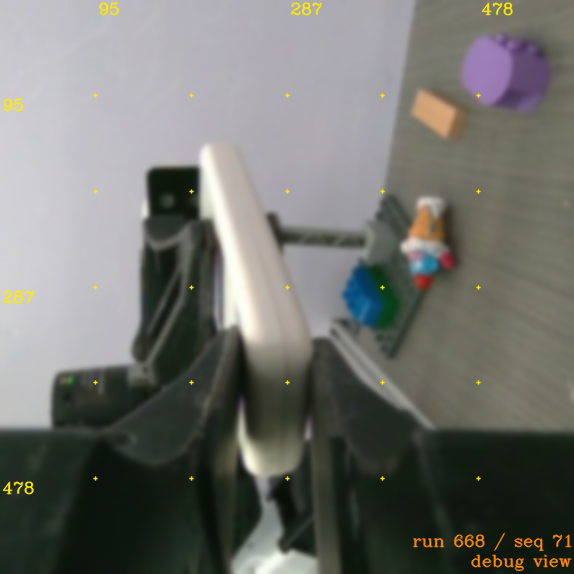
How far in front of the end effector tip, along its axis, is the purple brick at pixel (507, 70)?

Approx. 25.6 centimeters

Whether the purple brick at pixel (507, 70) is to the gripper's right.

Yes

